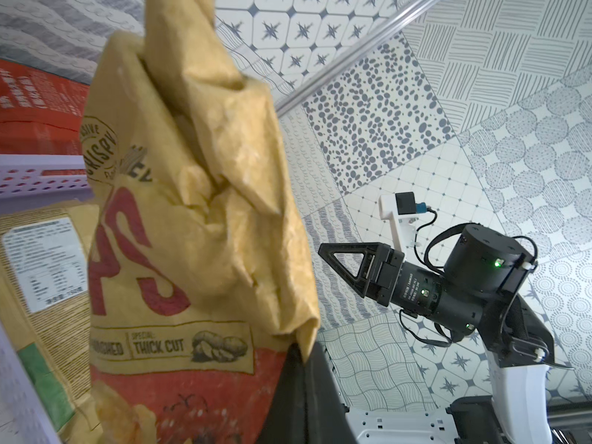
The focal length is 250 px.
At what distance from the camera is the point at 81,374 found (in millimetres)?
302

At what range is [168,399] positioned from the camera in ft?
0.327

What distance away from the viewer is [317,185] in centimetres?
80.6

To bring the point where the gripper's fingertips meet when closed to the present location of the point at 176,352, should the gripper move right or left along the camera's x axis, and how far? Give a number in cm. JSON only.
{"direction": "left", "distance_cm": 4.8}

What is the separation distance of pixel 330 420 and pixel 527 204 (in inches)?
31.58

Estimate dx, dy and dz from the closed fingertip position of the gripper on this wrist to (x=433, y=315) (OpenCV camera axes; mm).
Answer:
(170, 62, 213)

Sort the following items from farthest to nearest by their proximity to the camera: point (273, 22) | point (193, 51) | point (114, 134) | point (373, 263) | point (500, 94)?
1. point (500, 94)
2. point (273, 22)
3. point (373, 263)
4. point (114, 134)
5. point (193, 51)

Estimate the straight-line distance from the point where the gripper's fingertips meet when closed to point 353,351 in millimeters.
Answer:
784

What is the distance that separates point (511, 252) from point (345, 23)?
0.590 m

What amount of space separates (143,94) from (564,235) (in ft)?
2.853

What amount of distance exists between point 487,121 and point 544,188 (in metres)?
0.208

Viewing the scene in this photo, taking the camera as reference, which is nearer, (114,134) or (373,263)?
(114,134)

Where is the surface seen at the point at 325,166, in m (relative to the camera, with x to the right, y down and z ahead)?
(0.093, -0.167, 0.792)

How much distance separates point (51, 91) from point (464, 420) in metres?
0.850

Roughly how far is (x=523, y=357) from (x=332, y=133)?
65.5 centimetres

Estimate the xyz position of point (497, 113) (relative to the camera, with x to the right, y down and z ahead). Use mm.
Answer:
(521, -263, 619)

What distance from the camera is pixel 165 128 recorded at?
0.071 meters

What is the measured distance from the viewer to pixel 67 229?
1.071ft

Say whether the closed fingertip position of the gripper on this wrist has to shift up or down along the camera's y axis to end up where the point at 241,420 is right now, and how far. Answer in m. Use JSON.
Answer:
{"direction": "down", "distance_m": 0.018}

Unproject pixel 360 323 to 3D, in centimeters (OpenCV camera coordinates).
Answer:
(19.8, 29.2, 76.6)

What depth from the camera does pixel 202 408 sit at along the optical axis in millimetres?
97

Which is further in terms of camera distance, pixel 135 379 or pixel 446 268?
pixel 446 268

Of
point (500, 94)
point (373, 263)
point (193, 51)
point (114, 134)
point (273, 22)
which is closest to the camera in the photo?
point (193, 51)

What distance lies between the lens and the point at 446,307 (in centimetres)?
30.3

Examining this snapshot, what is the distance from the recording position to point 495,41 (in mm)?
608

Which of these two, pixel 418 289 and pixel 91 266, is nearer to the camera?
pixel 91 266

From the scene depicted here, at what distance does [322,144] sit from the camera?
790 mm
